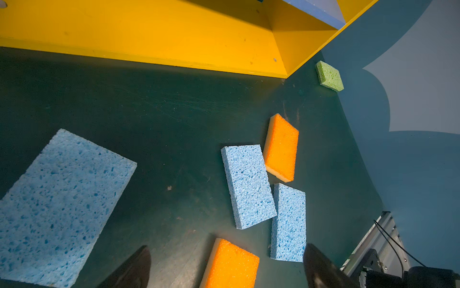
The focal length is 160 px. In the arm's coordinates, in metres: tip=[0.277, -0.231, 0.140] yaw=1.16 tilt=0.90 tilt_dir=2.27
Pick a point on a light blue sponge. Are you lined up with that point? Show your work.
Light blue sponge: pixel (57, 207)
Where the gripper would land, going straight down: (173, 232)
Offset right in the image ≈ -0.110 m
Offset up in the image ≈ 0.026 m
Image right, in the arm's axes = (cos(yaw), sin(yaw)) = (cos(1.16), sin(1.16)) = (0.399, 0.917)
Image up, in the arm's axes = (-sin(yaw), cos(yaw)) = (-0.917, 0.399)
Move = offset right * image right + offset up * image up = -0.110 * (0.399, 0.917) + 0.026 * (-0.917, 0.399) = (-0.068, -0.090) m
New position = tip + move = (0.277, -0.231) + (-0.068, -0.090) = (0.209, -0.321) m
Distance to move = sqrt((-0.068)^2 + (-0.090)^2) = 0.113 m
Lined up (within 0.02 m)? 0.113 >= 0.02, so no
